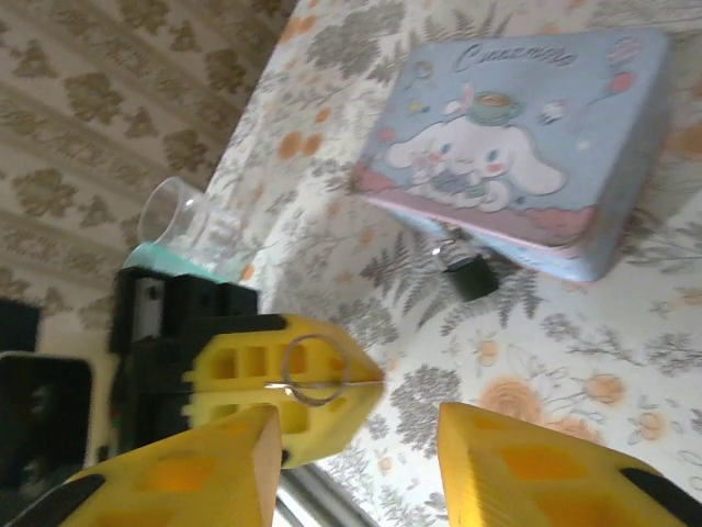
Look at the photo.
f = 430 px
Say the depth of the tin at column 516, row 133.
25.0 centimetres
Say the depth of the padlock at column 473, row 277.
29.6 centimetres
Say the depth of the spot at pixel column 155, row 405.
15.3 centimetres
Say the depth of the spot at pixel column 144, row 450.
7.2 centimetres
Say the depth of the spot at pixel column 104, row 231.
61.4 centimetres
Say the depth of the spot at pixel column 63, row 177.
56.2 centimetres
